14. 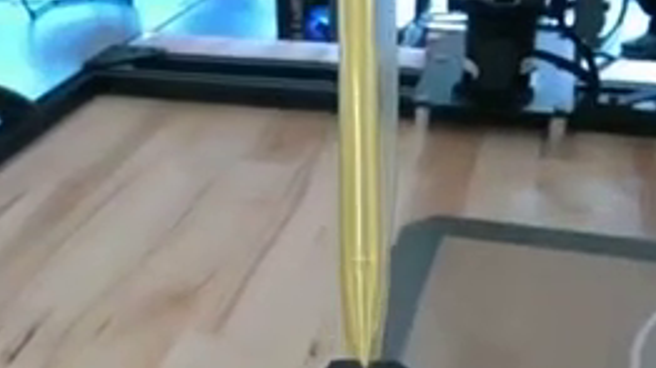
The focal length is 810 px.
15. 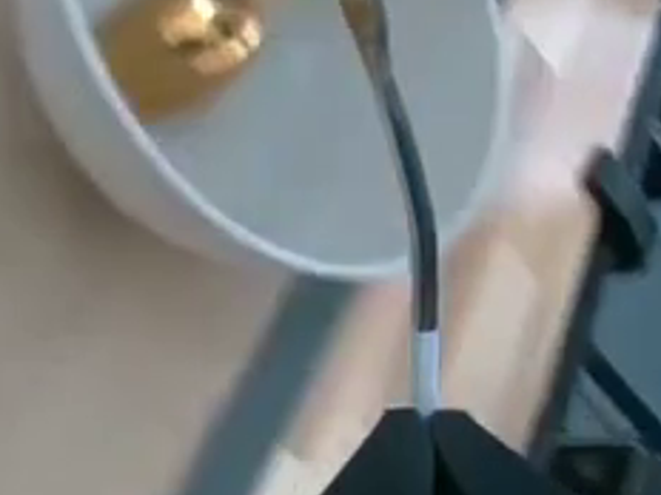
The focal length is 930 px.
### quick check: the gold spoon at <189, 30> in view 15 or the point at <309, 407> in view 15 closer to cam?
The gold spoon at <189, 30> in view 15.

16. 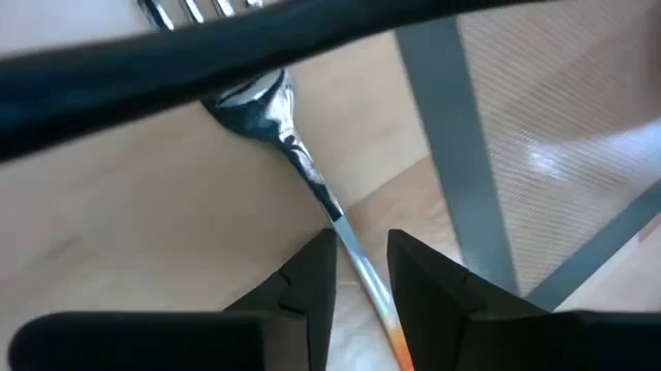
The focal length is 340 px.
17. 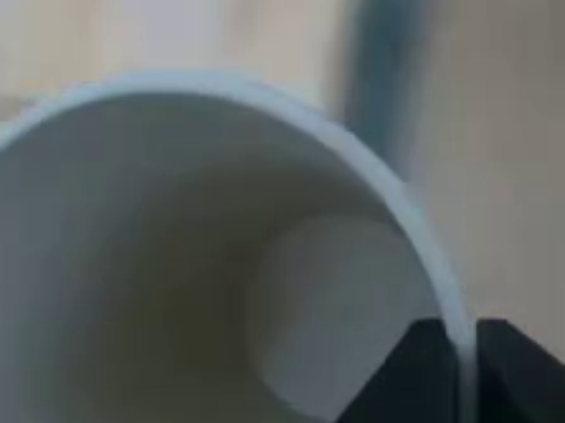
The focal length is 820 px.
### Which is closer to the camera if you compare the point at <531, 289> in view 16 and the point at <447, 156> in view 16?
The point at <447, 156> in view 16.

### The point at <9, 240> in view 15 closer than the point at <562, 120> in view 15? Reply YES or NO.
YES.

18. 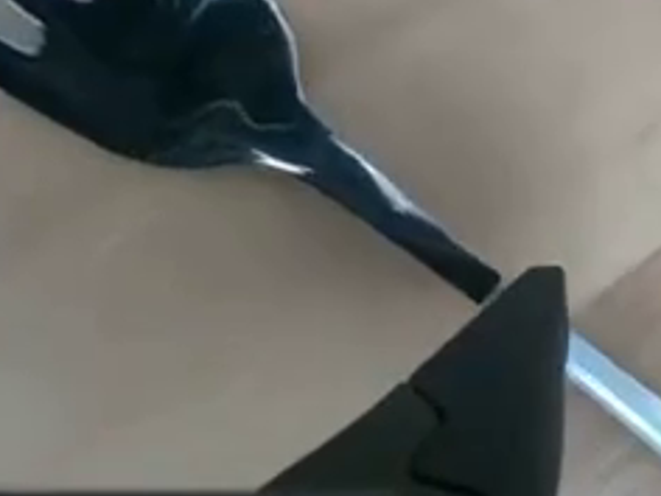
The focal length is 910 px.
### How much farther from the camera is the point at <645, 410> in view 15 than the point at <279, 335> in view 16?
190.6 cm.

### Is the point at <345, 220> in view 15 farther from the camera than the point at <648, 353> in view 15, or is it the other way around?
The point at <648, 353> in view 15.

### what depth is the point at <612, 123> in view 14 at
66.7 cm.

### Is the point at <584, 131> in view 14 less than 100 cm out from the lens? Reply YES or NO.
YES.

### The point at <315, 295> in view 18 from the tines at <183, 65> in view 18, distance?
2.8 cm.

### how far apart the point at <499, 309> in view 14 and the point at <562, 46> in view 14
32.4 cm.

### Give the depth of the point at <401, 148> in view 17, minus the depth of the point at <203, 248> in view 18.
17.0 cm.

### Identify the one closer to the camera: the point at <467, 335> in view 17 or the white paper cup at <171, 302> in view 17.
The point at <467, 335> in view 17.

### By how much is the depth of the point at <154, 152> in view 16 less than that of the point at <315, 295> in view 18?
2.7 cm.

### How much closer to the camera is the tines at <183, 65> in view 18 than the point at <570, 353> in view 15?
31.8 cm.

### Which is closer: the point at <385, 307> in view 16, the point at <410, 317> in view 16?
The point at <410, 317> in view 16.

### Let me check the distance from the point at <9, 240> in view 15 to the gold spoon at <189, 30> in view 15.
7.3 cm.

